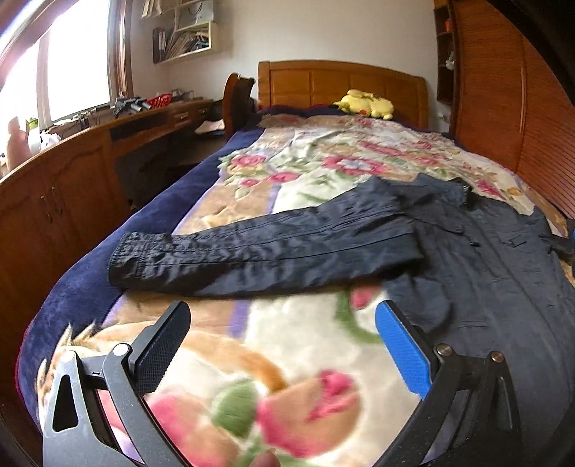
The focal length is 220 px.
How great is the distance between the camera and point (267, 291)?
228 millimetres

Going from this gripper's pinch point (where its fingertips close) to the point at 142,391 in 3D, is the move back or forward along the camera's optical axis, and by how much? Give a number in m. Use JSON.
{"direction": "back", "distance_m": 0.076}

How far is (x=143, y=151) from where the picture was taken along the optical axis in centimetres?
95.5

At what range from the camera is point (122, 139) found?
2.369 feet

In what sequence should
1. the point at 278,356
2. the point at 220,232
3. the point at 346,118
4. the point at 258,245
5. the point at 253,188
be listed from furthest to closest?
the point at 346,118 → the point at 253,188 → the point at 220,232 → the point at 258,245 → the point at 278,356

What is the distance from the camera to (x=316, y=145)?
744 millimetres

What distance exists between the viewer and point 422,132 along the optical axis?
118.8 centimetres

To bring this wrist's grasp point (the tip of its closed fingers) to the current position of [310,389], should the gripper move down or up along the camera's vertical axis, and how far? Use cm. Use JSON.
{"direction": "down", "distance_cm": 7.9}

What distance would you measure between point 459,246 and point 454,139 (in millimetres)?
1518

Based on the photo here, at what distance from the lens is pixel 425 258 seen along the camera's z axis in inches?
9.54

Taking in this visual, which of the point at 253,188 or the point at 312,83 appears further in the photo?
the point at 312,83

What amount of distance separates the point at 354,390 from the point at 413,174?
594 mm

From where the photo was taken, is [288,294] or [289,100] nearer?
[288,294]

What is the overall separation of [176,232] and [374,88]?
1.748 meters

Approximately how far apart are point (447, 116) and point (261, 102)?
1646mm

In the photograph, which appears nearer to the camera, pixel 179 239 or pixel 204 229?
pixel 179 239

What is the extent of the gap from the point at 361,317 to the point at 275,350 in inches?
3.54

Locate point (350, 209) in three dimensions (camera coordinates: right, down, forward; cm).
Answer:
(9.9, -4.9, 31.4)

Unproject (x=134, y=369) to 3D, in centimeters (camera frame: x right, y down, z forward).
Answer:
(-5.2, 4.4, 5.7)

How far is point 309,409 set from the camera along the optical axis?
13.2 centimetres

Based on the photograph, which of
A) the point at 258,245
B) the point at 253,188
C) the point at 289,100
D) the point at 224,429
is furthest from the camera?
the point at 289,100

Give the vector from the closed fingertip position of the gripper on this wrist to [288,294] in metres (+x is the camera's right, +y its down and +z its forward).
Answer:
(0.006, 0.019, 0.100)

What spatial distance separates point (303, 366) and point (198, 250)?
0.601 ft

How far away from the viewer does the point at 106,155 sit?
62.3 cm

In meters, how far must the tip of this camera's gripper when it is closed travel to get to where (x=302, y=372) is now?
0.077

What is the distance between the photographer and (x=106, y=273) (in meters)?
0.241

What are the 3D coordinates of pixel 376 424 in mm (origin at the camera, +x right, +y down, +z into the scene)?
(69, 133, 112)
